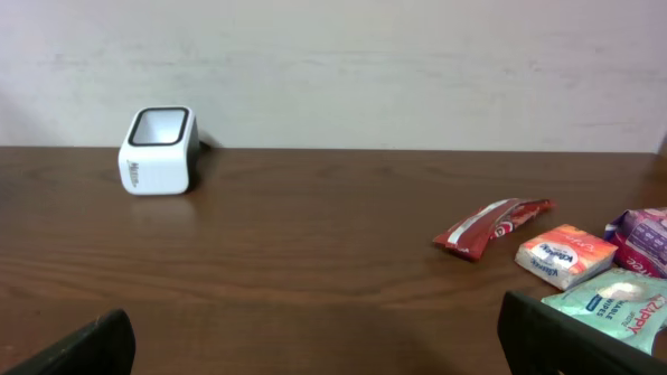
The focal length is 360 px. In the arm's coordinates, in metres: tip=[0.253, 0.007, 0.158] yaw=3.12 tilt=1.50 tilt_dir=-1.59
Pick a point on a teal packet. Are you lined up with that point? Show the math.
Teal packet: pixel (610, 302)
Spot straight below the gripper: below the image
Offset right in the image ≈ 0.232 m
Offset up in the image ≈ 0.138 m
Image right, in the arm's axes = (cos(yaw), sin(yaw)) = (cos(3.12), sin(3.12)) = (-1.000, 0.022)
Image up, in the arm's axes = (-sin(yaw), cos(yaw)) = (-0.022, -1.000)
Move = offset right × image right + offset up × image up = 0.232 × (-1.000, 0.022) + 0.138 × (-0.022, -1.000) = (-0.235, -0.133) m
New position = tip + move = (0.253, 0.007) + (-0.235, -0.133) = (0.018, -0.126) m
Distance to move = √((-0.235)² + (-0.133)²) = 0.270 m
Lined up (within 0.02 m)? 0.270 ≥ 0.02, so no
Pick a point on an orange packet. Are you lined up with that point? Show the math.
Orange packet: pixel (566, 252)
Spot straight below the gripper: below the image
Offset right in the image ≈ 0.241 m
Offset up in the image ≈ 0.204 m
Image right, in the arm's axes = (cos(yaw), sin(yaw)) = (cos(3.12), sin(3.12)) = (-1.000, 0.022)
Image up, in the arm's axes = (-sin(yaw), cos(yaw)) = (-0.022, -1.000)
Move = offset right × image right + offset up × image up = 0.241 × (-1.000, 0.022) + 0.204 × (-0.022, -1.000) = (-0.245, -0.199) m
New position = tip + move = (0.253, 0.007) + (-0.245, -0.199) = (0.008, -0.192) m
Distance to move = √((-0.245)² + (-0.199)²) = 0.316 m
Lined up (within 0.02 m)? 0.316 ≥ 0.02, so no
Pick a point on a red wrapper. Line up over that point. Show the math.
Red wrapper: pixel (492, 224)
Spot straight below the gripper: below the image
Offset right in the image ≈ 0.196 m
Offset up in the image ≈ 0.255 m
Image right, in the arm's axes = (cos(yaw), sin(yaw)) = (cos(3.12), sin(3.12)) = (-1.000, 0.022)
Image up, in the arm's axes = (-sin(yaw), cos(yaw)) = (-0.022, -1.000)
Move = offset right × image right + offset up × image up = 0.196 × (-1.000, 0.022) + 0.255 × (-0.022, -1.000) = (-0.202, -0.251) m
New position = tip + move = (0.253, 0.007) + (-0.202, -0.251) = (0.051, -0.244) m
Distance to move = √((-0.202)² + (-0.251)²) = 0.322 m
Lined up before moving (within 0.02 m)? 0.322 ≥ 0.02, so no
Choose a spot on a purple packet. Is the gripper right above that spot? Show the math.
Purple packet: pixel (647, 237)
Spot straight below the gripper: below the image
Offset right in the image ≈ 0.314 m
Offset up in the image ≈ 0.210 m
Image right, in the arm's axes = (cos(yaw), sin(yaw)) = (cos(3.12), sin(3.12)) = (-1.000, 0.022)
Image up, in the arm's axes = (-sin(yaw), cos(yaw)) = (-0.022, -1.000)
Move = offset right × image right + offset up × image up = 0.314 × (-1.000, 0.022) + 0.210 × (-0.022, -1.000) = (-0.319, -0.203) m
New position = tip + move = (0.253, 0.007) + (-0.319, -0.203) = (-0.066, -0.196) m
Distance to move = √((-0.319)² + (-0.203)²) = 0.378 m
Lined up (within 0.02 m)? 0.378 ≥ 0.02, so no
